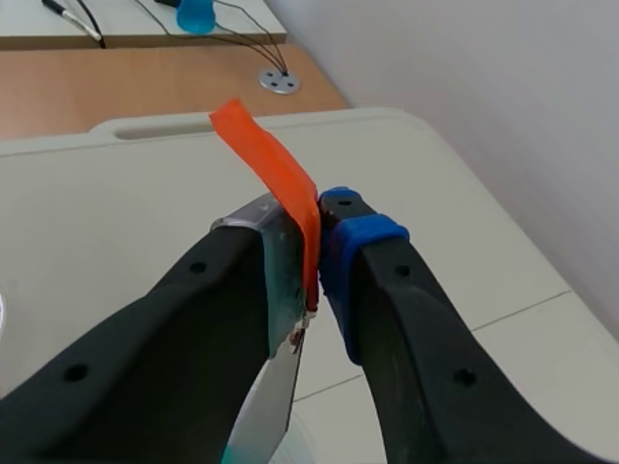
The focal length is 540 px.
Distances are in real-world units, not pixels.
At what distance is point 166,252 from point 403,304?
0.337 m

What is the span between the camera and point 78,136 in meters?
0.446

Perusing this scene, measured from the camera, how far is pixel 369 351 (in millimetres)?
98

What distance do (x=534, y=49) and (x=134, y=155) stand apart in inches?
17.88

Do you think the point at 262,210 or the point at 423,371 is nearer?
the point at 423,371

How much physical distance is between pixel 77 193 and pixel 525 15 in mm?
512

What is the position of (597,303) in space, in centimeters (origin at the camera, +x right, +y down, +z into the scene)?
(33.5, 8.4, 59.5)

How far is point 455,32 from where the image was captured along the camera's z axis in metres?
0.694

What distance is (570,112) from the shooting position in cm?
56.9

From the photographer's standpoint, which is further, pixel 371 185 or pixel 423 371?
pixel 371 185

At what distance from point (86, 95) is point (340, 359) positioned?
62.9 cm

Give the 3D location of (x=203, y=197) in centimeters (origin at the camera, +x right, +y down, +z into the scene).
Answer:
(-8.3, -2.8, 43.6)

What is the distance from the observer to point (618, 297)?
0.570m

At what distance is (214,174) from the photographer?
0.454 meters

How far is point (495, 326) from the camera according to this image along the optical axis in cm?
41.3

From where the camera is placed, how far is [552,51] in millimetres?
571

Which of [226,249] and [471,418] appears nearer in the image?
[471,418]
